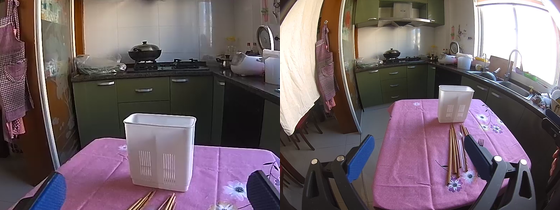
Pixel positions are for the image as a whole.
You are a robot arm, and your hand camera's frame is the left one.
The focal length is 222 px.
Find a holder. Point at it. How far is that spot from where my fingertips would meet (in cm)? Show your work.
Where the fingertips would meet: at (155, 174), depth ≈ 12.9 cm
Holder: at (159, 151), depth ≈ 44.9 cm
Ahead = object depth − fingertip depth = 44.9 − 12.9 = 32.0 cm
Right of the fingertips ≈ 1.2 cm
Down from the fingertips ≈ 4.1 cm
Straight-line distance = √(ahead² + right² + down²) = √(32.0² + 1.2² + 4.1²) = 32.3 cm
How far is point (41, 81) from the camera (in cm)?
129.6
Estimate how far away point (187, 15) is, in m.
2.296
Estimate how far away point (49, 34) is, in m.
1.439
